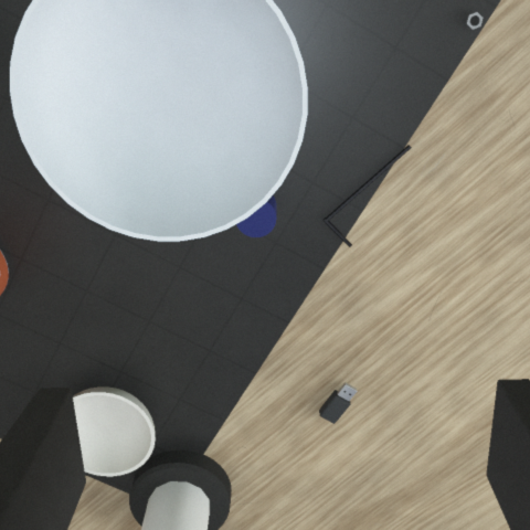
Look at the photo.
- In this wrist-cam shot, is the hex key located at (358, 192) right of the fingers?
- yep
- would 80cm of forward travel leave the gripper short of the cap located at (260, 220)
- nope
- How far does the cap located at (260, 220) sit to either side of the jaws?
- 0.013m to the left
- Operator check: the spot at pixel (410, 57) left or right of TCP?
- right
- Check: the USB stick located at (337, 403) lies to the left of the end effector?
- nope
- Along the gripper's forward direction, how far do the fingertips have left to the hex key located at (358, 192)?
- approx. 0.367m
